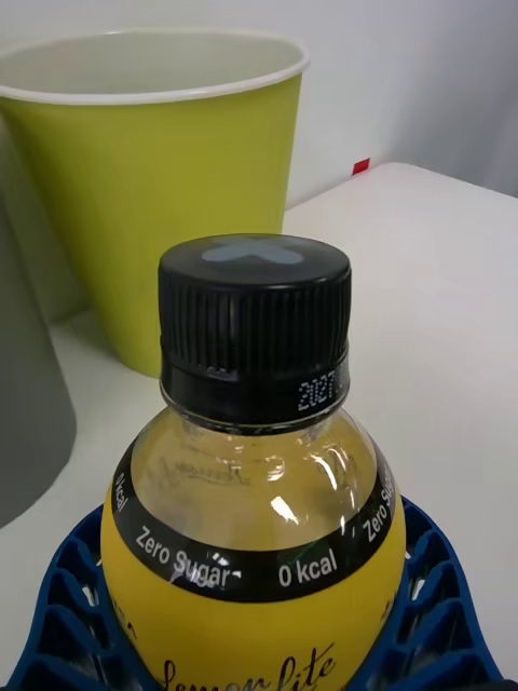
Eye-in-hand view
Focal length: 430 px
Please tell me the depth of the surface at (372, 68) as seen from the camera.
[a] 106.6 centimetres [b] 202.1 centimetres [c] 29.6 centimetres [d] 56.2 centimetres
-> d
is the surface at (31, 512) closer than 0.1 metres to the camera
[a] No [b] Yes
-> a
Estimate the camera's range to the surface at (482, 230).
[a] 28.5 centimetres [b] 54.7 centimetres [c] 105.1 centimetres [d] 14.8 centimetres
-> b
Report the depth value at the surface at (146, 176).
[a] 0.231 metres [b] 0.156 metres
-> a
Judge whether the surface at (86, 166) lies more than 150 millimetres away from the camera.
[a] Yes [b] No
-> a
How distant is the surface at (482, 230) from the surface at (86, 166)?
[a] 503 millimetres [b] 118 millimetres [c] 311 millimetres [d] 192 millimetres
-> a
